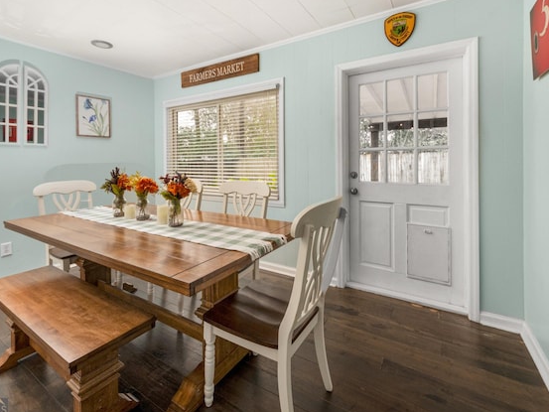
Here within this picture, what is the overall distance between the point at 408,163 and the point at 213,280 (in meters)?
2.04

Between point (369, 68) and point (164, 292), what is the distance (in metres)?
2.61

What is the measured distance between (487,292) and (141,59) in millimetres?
3904

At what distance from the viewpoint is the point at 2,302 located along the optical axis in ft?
4.79

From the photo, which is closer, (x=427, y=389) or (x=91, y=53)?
(x=427, y=389)

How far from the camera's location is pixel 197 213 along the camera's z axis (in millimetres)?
2361

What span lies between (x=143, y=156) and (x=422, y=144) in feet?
10.7

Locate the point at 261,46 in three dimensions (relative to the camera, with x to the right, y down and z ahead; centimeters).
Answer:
(-14, -161, 310)

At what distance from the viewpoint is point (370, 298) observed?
2.63 meters

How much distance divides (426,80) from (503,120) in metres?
0.64

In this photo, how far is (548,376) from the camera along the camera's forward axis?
62.8 inches

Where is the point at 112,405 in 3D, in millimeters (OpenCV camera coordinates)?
(-700, 861, 1295)

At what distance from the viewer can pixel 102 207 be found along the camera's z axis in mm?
2596

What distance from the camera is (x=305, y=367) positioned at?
5.65 ft

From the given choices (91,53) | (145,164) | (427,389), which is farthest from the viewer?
(145,164)

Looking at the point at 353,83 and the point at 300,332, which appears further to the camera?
the point at 353,83

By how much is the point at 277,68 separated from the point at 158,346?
2.64m

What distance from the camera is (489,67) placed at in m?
2.13

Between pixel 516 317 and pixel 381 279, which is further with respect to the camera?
pixel 381 279

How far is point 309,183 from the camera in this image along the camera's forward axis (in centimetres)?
294

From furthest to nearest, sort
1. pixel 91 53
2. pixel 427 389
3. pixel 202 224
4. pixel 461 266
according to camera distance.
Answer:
pixel 91 53, pixel 461 266, pixel 202 224, pixel 427 389

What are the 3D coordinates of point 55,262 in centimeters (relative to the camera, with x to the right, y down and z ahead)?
(-231, 60, 314)

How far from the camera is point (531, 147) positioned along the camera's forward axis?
190cm
